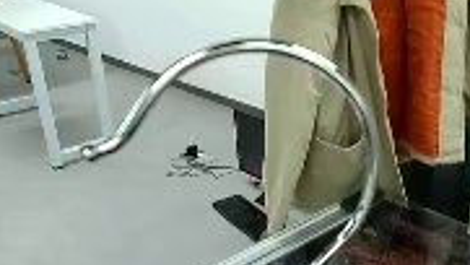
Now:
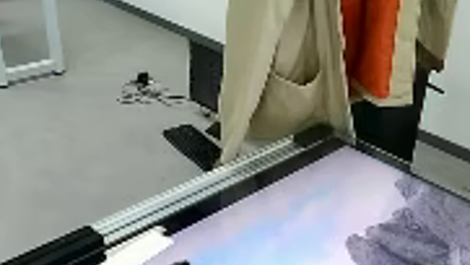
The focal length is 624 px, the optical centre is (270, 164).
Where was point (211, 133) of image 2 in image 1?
[261, 203]
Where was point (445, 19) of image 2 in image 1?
out of view
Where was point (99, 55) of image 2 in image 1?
[149, 131]
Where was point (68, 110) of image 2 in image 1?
[119, 187]
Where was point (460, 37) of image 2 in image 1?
out of view
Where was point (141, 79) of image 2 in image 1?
[190, 152]
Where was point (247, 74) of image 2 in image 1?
[289, 140]
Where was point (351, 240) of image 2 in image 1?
moved
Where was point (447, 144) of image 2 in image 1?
out of view
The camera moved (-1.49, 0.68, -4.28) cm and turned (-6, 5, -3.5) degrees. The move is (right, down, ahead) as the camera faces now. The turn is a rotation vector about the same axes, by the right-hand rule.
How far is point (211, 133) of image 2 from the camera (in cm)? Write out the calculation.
In image 1: (261, 203)
Lens distortion: small
Corrected for the turn = (261, 203) rotated by (6, -5, 3.5) degrees = (206, 135)
Shift in x = 206 − 211 = -5 px, too small to triangulate
Depth by eye ≈ 224.7 cm
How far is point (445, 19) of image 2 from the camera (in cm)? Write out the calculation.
In image 1: out of view, so can't triangulate
Depth by eye ≈ 128.2 cm
